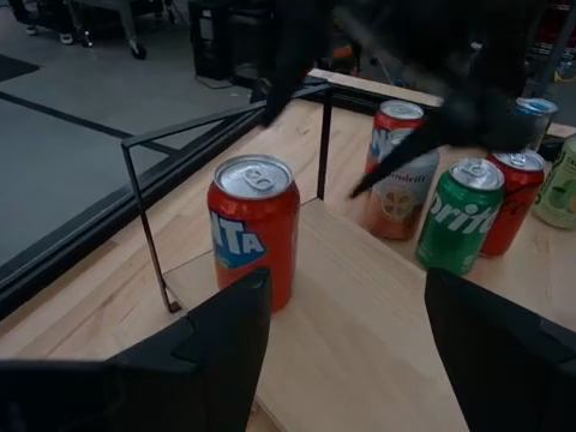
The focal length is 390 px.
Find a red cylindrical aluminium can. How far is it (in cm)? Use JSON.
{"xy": [251, 226], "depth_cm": 25.9}
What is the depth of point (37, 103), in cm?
265.5
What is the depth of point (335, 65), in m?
2.365
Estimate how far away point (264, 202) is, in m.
0.258
